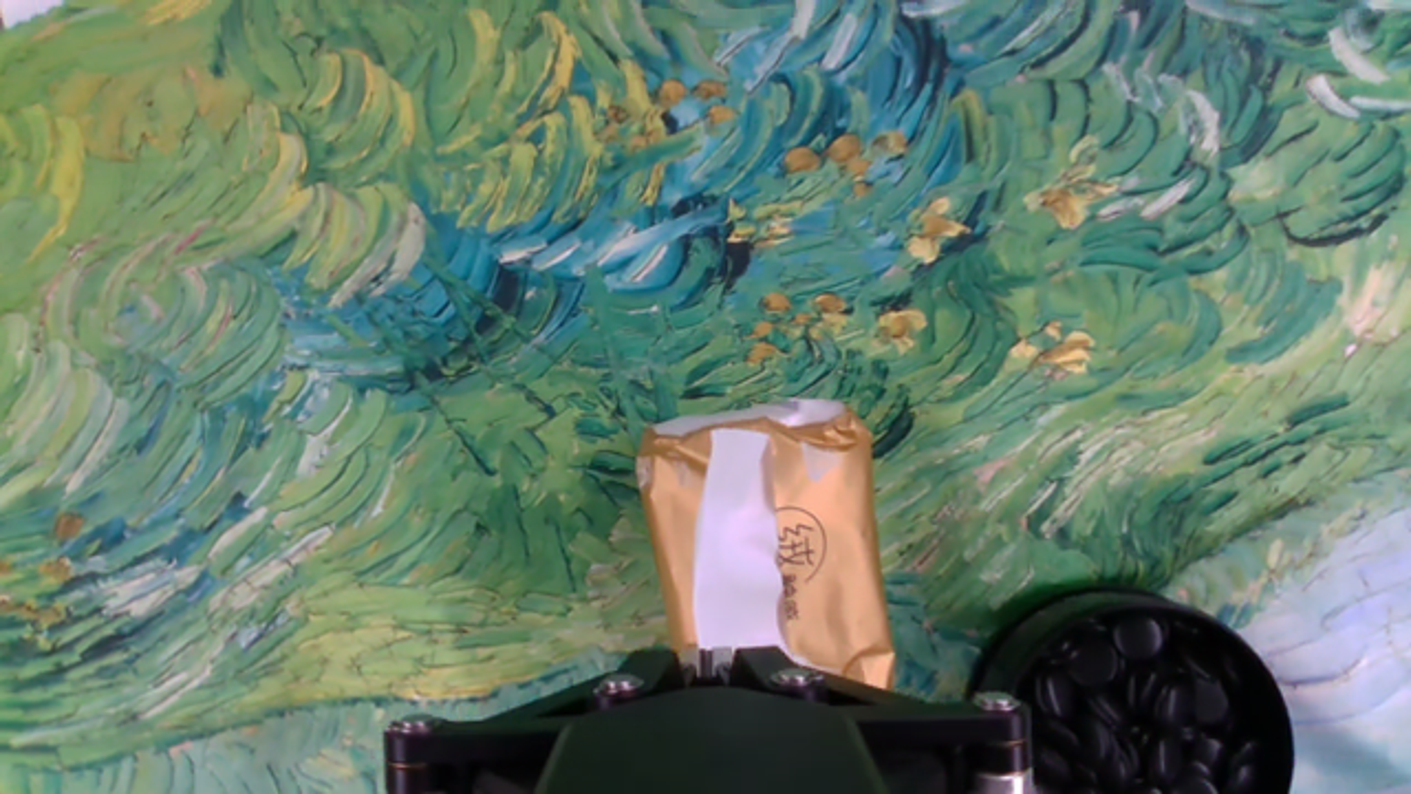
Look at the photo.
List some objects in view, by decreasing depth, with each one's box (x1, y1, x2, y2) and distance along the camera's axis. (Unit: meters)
black stone: [1193, 679, 1230, 726], 0.422 m
black stone: [1113, 615, 1166, 662], 0.422 m
black stone: [1188, 737, 1224, 770], 0.421 m
black stone: [1155, 682, 1193, 730], 0.420 m
black stone: [1067, 637, 1120, 688], 0.418 m
black round container: [974, 589, 1294, 794], 0.418 m
black stone: [1146, 734, 1184, 785], 0.416 m
black stone: [1034, 670, 1076, 719], 0.416 m
black stone: [1034, 719, 1083, 757], 0.413 m
black stone: [1076, 715, 1113, 761], 0.413 m

